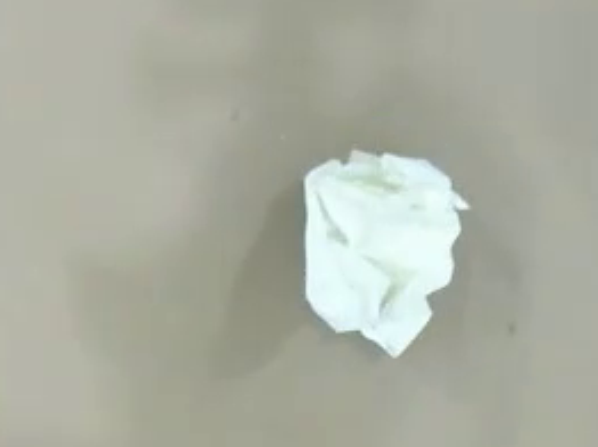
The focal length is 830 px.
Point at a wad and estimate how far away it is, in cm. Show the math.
Pixel: (382, 245)
Edge pixels: (354, 331), (395, 156)
Size in the image = √((395 − 354)² + (331 − 156)²) = 180 px
True size ≈ 6.0 cm
Distance from the camera = focal length × true size / size in the image = 830 × 6.0 / 180 = 27.7 cm
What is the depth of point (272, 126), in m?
0.276
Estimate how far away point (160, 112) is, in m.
0.270
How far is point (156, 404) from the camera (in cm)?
29.6
